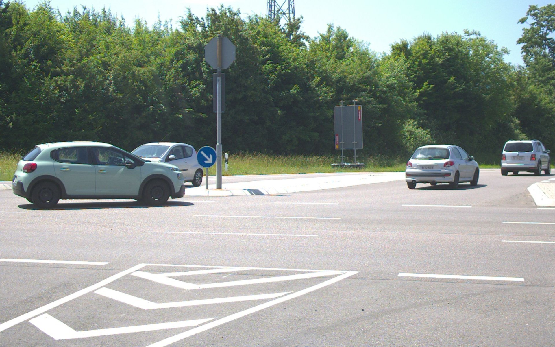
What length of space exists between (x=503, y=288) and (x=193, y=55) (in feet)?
171

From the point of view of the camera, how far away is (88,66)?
5764 centimetres

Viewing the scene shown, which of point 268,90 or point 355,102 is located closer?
point 268,90

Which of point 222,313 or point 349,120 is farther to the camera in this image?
point 349,120

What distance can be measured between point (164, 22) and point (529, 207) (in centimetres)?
5113

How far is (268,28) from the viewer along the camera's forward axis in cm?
6230

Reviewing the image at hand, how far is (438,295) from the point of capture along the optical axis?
10668 millimetres

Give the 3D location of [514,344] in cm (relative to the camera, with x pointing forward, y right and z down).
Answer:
(801, 193, 140)

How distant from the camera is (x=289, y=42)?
67401 millimetres

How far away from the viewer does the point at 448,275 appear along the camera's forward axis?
1216 centimetres

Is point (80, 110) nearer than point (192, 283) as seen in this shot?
No

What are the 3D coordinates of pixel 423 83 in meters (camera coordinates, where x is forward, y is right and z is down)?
(75.49, 11.29, -6.54)

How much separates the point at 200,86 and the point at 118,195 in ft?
130

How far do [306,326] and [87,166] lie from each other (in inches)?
578

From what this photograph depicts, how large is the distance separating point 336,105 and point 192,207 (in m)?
46.2

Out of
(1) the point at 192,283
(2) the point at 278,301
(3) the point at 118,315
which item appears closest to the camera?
(3) the point at 118,315

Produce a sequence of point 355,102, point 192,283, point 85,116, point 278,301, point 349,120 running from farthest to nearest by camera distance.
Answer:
point 355,102 → point 349,120 → point 85,116 → point 192,283 → point 278,301

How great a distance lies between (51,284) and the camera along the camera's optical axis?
1101 cm

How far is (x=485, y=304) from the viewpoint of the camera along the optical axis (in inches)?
401

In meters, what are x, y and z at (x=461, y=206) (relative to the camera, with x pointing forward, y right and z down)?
(23.23, 4.37, 0.84)

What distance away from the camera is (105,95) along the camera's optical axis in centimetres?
5816

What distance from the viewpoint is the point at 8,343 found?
7.68 m

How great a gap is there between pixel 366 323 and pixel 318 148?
57656 millimetres
